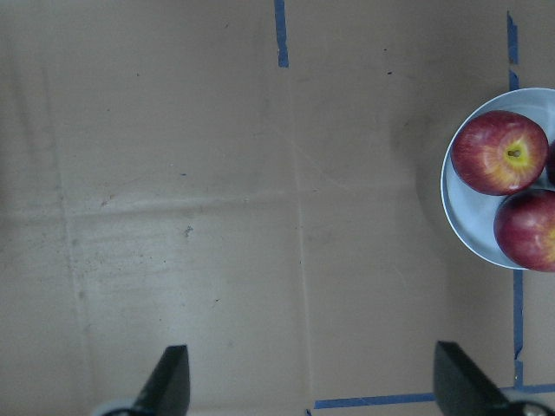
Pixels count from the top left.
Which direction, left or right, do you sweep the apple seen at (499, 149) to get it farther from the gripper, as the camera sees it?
Right
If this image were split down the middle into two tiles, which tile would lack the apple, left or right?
Left
